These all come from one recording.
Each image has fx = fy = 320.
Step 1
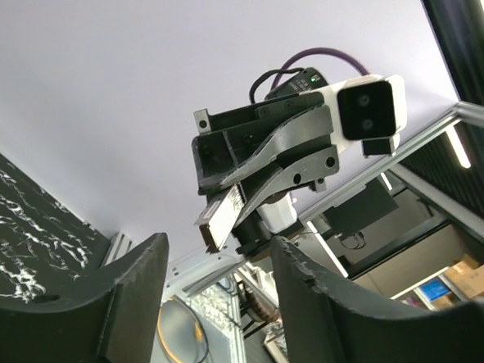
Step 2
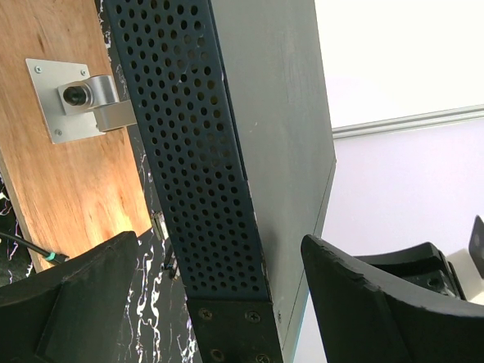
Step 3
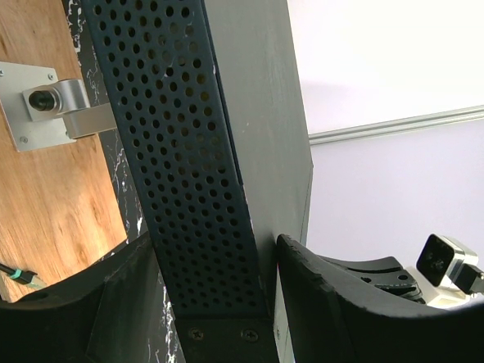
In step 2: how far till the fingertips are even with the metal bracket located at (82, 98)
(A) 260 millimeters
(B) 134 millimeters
A
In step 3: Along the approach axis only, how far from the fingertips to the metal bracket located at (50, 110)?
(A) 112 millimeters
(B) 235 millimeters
B
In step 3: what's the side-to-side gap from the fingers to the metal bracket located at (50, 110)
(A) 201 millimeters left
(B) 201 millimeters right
A
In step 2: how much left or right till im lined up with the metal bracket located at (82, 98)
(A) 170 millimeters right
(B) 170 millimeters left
B
